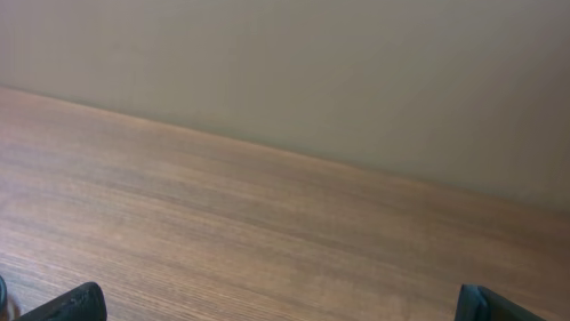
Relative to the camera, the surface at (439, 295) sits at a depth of 37 cm.
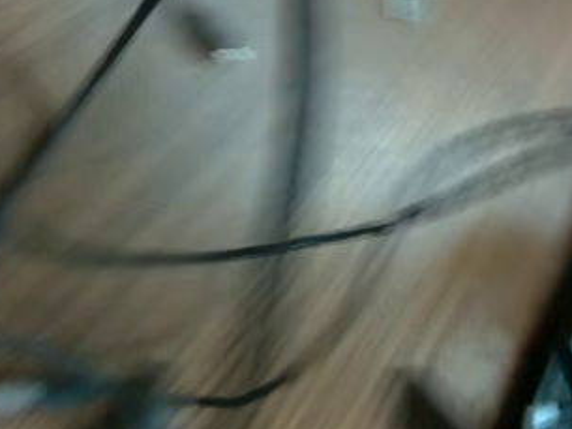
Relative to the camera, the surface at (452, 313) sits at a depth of 35 cm.
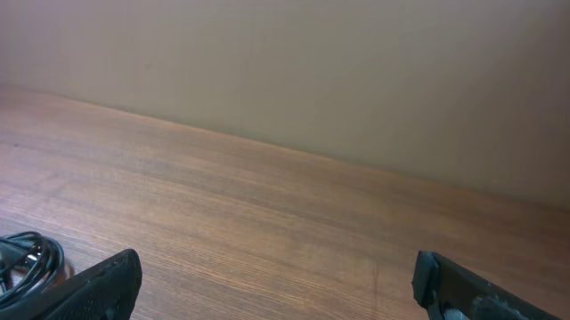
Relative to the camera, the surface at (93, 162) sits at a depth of 48 cm.
